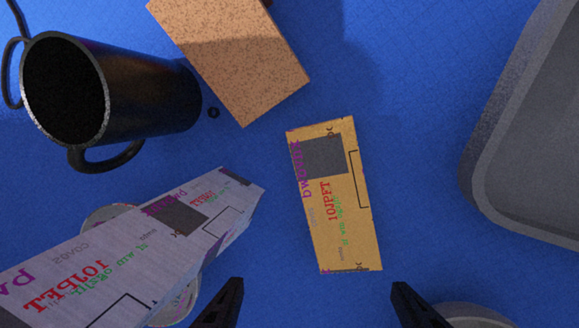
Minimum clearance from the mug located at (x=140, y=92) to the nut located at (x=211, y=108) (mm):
8 millimeters
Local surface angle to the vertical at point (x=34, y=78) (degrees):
0 deg
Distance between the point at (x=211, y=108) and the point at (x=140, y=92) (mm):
66 millimeters
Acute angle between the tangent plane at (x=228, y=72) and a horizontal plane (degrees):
16 deg
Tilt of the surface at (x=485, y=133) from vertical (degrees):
0 deg
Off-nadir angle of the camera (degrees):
19 deg
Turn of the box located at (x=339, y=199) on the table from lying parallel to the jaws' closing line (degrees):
75 deg
